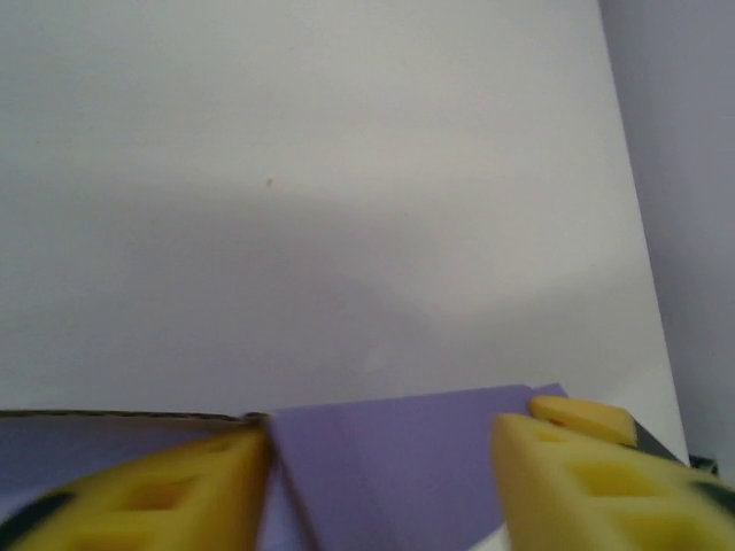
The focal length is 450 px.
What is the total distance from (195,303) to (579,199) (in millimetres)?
430

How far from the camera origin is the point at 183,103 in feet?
0.72

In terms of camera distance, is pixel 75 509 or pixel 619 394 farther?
pixel 619 394

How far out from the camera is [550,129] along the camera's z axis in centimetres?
46.5

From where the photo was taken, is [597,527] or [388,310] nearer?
[597,527]

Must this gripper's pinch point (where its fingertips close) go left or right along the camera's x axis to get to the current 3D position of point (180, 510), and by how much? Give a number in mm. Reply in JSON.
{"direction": "left", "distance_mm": 27}

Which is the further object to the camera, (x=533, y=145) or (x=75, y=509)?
(x=533, y=145)

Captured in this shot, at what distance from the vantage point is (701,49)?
54.7 centimetres

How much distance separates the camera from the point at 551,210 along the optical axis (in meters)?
0.45

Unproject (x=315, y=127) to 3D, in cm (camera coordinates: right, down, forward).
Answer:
(-2.9, -8.8, 26.9)

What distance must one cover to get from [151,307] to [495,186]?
294 millimetres

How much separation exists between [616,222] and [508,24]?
0.899 ft

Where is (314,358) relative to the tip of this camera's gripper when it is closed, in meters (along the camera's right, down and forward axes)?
(-0.030, 0.012, 0.160)

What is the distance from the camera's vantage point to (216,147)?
0.748 ft

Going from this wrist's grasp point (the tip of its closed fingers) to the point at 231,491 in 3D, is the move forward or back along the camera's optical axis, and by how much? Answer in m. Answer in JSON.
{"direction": "back", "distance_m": 0.021}

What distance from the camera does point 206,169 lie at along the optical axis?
0.732ft

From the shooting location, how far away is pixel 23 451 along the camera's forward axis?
16.4cm

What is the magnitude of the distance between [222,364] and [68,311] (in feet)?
0.23

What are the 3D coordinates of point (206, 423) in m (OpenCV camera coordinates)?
(-0.074, 0.069, 0.210)

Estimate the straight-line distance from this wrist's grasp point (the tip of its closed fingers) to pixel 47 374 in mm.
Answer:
149

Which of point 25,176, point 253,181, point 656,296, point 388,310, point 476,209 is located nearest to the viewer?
point 25,176

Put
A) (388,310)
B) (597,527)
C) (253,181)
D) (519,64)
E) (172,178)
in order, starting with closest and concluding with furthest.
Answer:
(597,527) < (172,178) < (253,181) < (388,310) < (519,64)

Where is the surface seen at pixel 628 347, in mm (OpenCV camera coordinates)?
(320, 86, 539)

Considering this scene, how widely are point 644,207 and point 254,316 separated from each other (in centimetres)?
59.9

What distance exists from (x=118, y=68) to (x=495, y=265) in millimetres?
294

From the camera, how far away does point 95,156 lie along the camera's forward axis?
19.2cm

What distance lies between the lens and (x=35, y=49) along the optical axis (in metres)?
0.18
